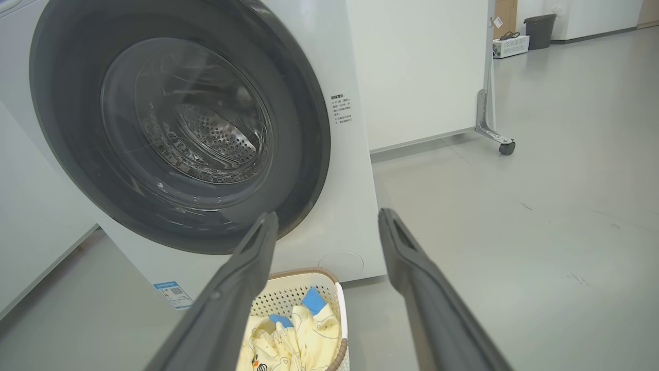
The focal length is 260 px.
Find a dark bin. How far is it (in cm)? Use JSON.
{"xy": [538, 23], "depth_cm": 249.7}
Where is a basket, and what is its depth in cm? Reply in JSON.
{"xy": [289, 285], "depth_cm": 55.4}
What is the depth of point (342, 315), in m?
0.42
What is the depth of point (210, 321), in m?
0.07
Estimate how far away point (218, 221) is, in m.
0.49
